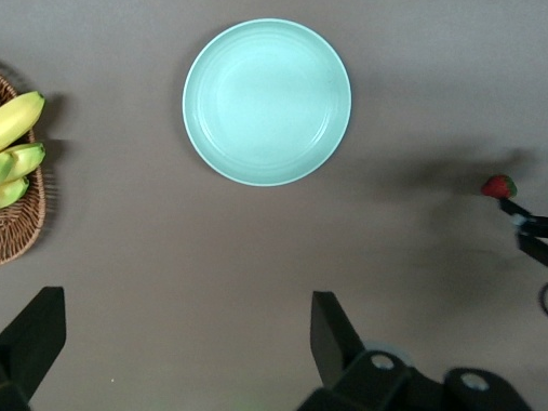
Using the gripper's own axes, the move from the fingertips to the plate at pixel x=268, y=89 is 7.4 cm to the right, 11.2 cm up and 35.4 cm forward.
